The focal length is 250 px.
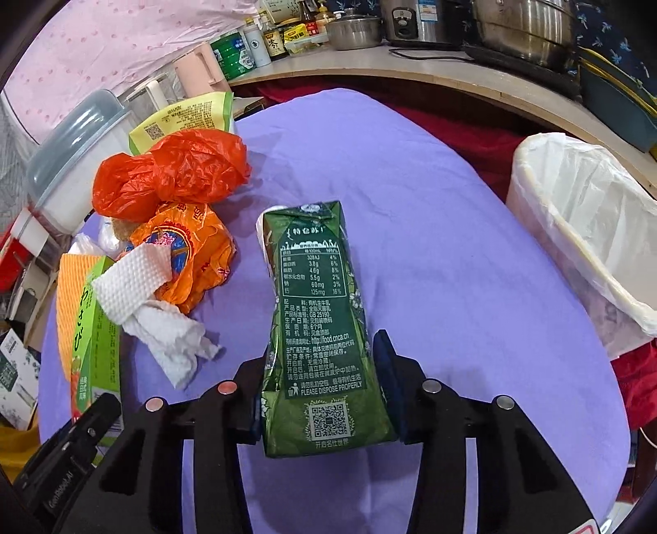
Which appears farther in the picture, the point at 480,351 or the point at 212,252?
the point at 212,252

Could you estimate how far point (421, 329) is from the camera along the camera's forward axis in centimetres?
13.4

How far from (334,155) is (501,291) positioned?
0.203 metres

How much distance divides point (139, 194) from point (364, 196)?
0.192m

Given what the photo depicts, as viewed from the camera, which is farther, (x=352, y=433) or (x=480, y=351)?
(x=480, y=351)

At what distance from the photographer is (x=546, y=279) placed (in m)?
0.131

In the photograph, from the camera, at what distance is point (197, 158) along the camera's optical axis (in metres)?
0.152

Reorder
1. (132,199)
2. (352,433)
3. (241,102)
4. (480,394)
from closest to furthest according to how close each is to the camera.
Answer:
(352,433) < (480,394) < (132,199) < (241,102)

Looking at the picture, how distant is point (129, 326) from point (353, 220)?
0.586ft

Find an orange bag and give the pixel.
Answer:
(193, 247)

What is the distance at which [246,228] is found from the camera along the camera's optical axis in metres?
0.206

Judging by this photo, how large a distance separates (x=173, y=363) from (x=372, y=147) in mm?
264

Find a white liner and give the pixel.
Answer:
(583, 230)

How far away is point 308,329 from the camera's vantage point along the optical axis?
3.52 inches

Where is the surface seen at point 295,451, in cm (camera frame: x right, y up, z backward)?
(-1.1, -5.5, -6.6)

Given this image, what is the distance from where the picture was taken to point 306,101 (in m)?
0.367

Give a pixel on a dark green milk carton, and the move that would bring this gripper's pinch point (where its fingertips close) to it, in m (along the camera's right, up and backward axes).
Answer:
(312, 279), offset (-0.008, 0.035, 0.030)

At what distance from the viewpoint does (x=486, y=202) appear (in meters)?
0.177

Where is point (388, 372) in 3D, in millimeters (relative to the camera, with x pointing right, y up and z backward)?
(21, -35, -86)

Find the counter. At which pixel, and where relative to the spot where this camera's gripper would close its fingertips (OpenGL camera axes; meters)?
(411, 70), offset (0.139, 0.392, -0.187)

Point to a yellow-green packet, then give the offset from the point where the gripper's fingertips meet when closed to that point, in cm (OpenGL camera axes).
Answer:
[185, 119], offset (-15.0, 19.7, -6.4)

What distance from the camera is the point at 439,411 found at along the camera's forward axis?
62 mm
